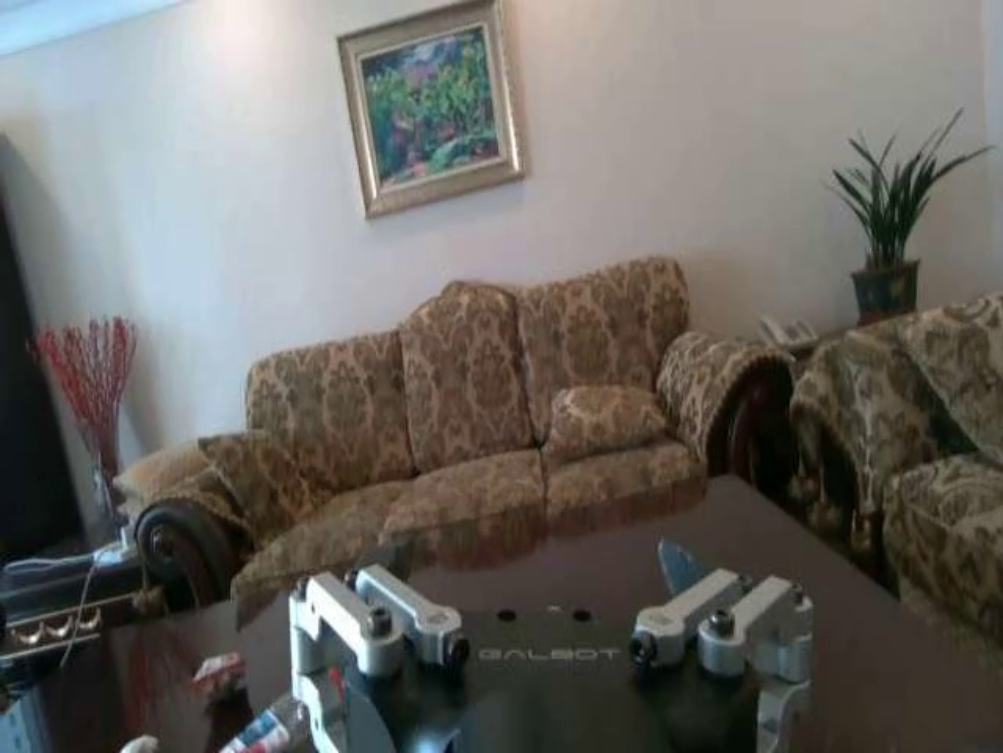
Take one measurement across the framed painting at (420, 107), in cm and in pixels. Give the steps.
True size ≈ 77.1 cm
Edges: (352, 119), (511, 93)
Size in pixels = √((511 − 352)² + (119 − 93)²) = 161 px
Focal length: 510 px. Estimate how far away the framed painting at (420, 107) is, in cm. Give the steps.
Depth = focal length × true size ÷ size in pixels = 510 × 77.1 ÷ 161 = 244.2 cm
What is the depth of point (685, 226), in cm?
241.2
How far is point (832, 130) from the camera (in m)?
2.375
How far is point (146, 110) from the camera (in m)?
2.496
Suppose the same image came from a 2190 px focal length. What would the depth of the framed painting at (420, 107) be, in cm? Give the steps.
Depth = focal length × true size ÷ size in pixels = 2190 × 77.1 ÷ 161 = 1048.8 cm
